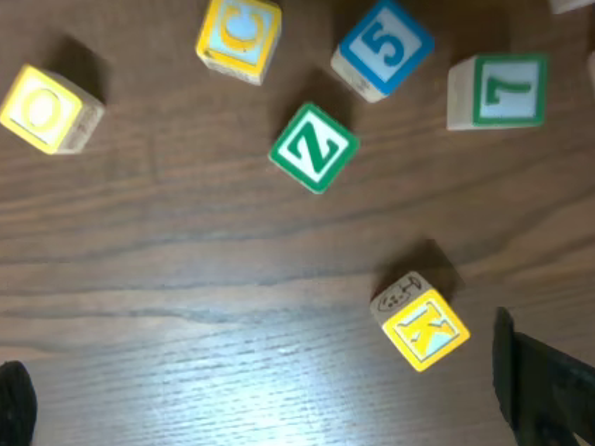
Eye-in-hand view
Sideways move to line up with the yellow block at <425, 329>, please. Right: 8 cm.
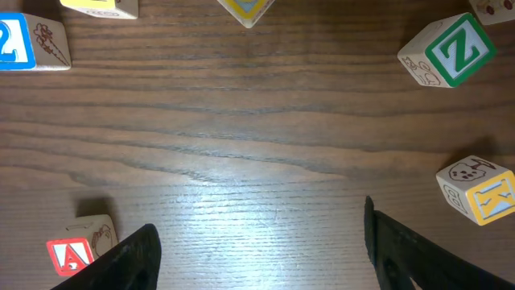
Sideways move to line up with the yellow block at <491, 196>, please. Right: 15 cm.
